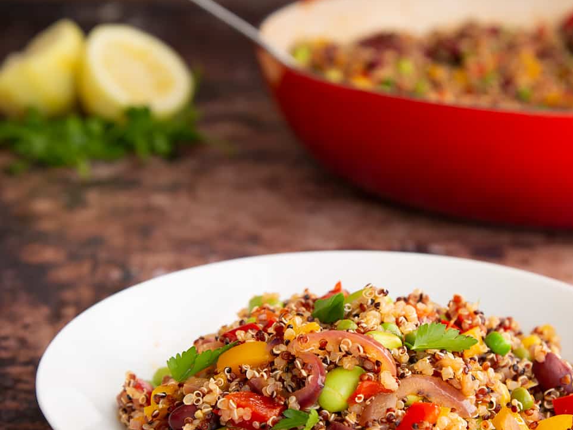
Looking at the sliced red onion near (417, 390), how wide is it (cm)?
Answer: 0.7cm.
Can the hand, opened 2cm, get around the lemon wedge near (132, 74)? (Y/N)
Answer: N.
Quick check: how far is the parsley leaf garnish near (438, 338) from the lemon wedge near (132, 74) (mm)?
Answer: 493mm.
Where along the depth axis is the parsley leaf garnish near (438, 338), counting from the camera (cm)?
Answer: 55.5cm.
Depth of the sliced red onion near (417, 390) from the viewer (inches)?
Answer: 21.3in.
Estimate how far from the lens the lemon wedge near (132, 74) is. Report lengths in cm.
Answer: 100.0cm.
